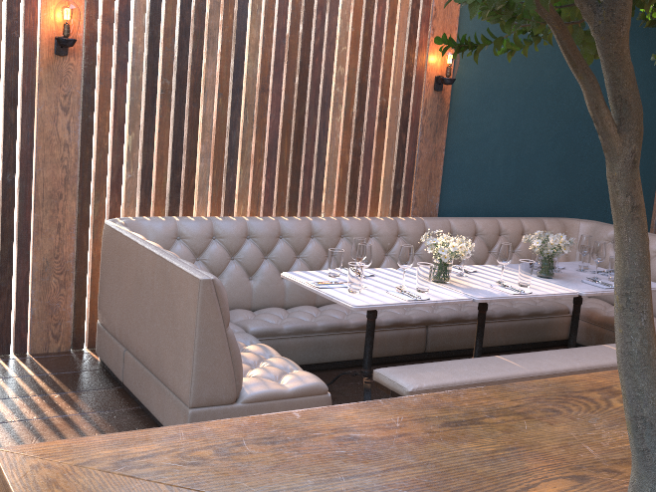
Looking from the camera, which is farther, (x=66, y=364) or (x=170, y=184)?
(x=170, y=184)

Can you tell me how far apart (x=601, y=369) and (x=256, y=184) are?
8.21 ft

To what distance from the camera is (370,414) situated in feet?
6.68

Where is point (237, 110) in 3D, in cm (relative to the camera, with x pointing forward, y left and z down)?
(573, 59, -89)

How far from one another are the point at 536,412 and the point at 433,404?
0.25 metres

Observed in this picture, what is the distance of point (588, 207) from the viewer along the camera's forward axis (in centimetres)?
762

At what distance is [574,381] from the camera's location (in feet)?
7.93

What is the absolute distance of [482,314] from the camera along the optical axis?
17.7 ft

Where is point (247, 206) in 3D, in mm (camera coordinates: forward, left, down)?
(5903, 541, -264)

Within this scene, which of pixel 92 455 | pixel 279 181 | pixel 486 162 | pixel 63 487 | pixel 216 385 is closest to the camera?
pixel 63 487

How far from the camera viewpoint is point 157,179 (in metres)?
5.55

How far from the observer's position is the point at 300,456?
1.77 metres

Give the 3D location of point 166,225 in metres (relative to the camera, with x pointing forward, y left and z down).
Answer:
(5.42, 0.99, -0.13)

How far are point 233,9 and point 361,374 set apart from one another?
2438 mm

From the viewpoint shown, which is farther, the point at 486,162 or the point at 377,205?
the point at 486,162

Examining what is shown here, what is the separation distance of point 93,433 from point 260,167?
2274 mm

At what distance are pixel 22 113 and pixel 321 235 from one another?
2.06 metres

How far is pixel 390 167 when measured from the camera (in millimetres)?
6431

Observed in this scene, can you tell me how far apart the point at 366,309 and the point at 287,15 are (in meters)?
2.31

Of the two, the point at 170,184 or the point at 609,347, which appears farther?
the point at 170,184

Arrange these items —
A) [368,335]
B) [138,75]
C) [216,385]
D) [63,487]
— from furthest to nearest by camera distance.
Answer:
[138,75] > [368,335] > [216,385] > [63,487]

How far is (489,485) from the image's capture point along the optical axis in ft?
5.63

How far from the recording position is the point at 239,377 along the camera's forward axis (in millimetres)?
4114
